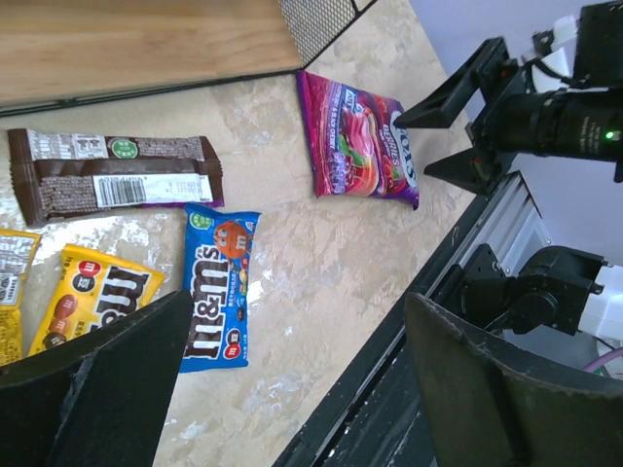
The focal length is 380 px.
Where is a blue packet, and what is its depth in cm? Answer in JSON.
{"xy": [219, 237], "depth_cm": 29.3}
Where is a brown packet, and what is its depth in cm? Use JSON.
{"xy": [65, 174], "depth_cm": 24.4}
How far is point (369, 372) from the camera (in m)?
0.386
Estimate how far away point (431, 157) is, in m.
0.520
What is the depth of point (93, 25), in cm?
27.0
